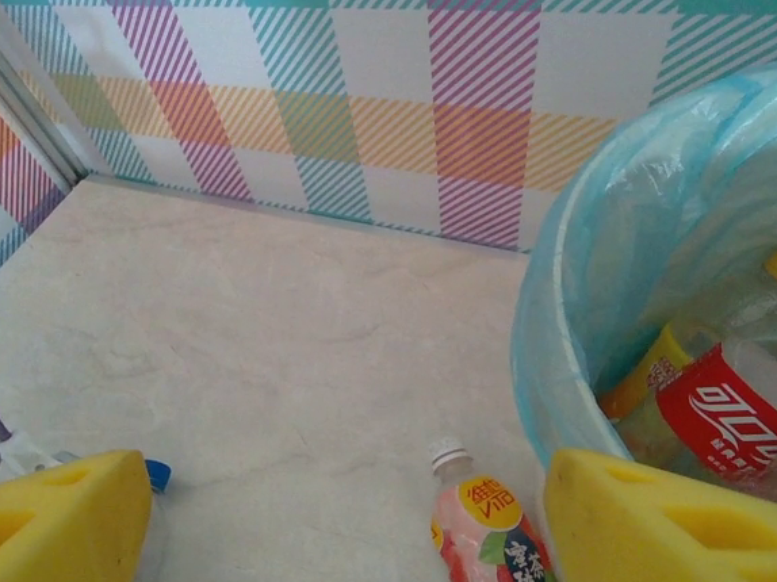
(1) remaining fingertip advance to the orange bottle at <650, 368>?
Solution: That'd be 22.3 centimetres.
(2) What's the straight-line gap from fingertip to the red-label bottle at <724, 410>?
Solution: The red-label bottle at <724, 410> is 26.1 centimetres away.
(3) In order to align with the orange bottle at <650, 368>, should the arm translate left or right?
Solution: The orange bottle at <650, 368>? right.
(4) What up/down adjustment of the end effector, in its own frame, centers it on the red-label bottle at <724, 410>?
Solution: The gripper should go 10.5 centimetres down.
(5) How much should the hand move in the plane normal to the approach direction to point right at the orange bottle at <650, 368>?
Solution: Go 20.6 centimetres right and 13.8 centimetres down.
